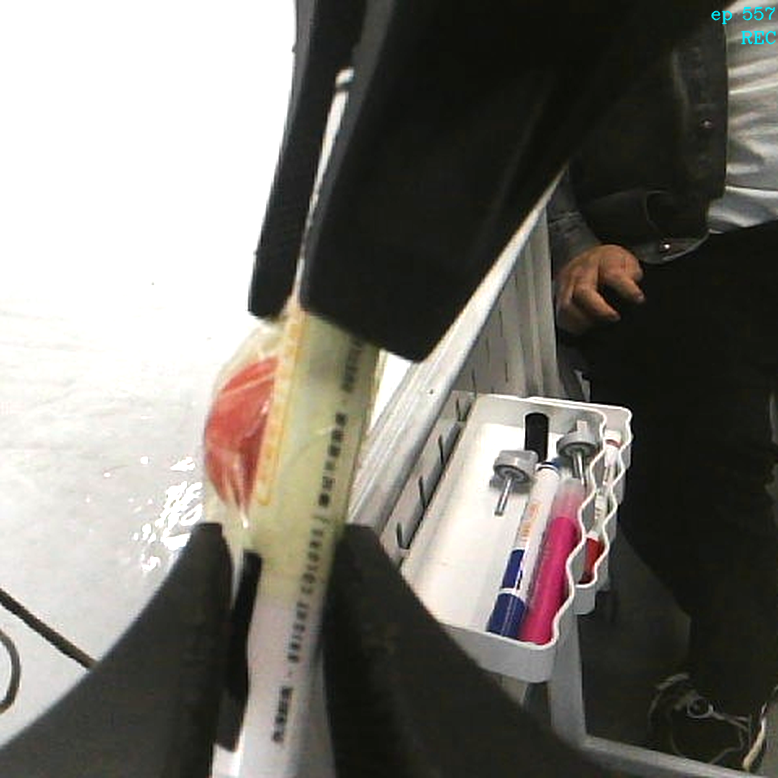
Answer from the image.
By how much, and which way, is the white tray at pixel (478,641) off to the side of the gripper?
101mm right.
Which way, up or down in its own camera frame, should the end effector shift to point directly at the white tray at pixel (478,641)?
Down.
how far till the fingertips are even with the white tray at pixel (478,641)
Around 229mm.
